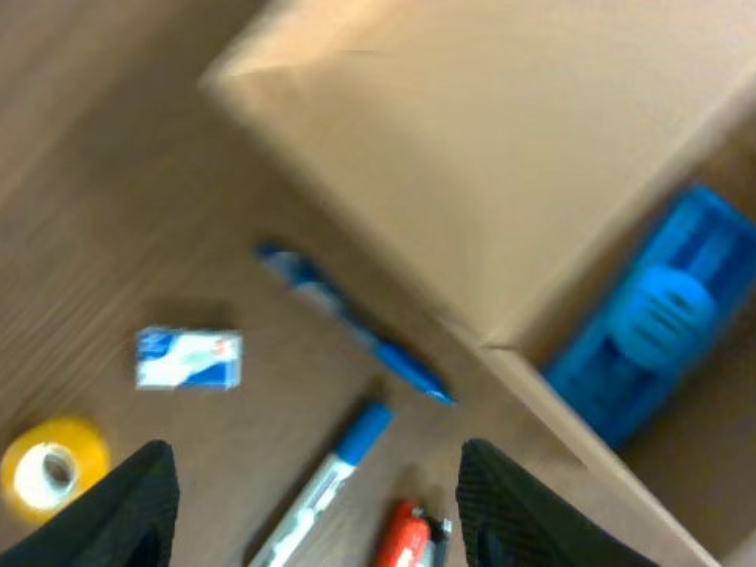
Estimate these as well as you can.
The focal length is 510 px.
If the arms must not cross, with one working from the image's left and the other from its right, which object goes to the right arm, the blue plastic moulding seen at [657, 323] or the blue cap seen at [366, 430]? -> The blue plastic moulding.
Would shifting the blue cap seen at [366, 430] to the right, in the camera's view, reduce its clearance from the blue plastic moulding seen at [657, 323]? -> Yes.
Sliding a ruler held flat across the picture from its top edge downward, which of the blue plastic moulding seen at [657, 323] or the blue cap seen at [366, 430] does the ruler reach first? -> The blue plastic moulding.
